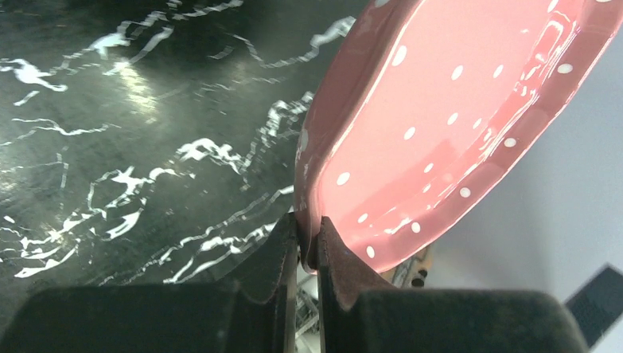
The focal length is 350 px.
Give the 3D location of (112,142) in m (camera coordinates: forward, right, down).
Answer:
(0.208, -0.121, -0.020)

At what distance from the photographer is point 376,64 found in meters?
0.093

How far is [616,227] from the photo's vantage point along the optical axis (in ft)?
1.781

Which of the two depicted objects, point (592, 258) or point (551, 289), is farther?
point (551, 289)

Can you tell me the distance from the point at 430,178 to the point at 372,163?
0.213 ft

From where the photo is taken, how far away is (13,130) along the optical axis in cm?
17.2

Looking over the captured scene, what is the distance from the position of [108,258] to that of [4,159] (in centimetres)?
10.2

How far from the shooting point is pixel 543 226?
25.30 inches

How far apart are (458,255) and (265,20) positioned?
82.7 centimetres

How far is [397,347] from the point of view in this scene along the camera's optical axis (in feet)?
0.098

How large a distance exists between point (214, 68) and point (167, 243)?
14.8 cm

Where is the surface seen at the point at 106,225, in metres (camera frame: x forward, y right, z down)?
(0.236, -0.142, 0.034)

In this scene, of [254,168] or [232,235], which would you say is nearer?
[254,168]

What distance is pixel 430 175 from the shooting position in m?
0.211

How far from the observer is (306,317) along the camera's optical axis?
52.9cm

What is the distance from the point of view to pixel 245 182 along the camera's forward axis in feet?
1.000

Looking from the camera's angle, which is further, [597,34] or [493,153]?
[493,153]
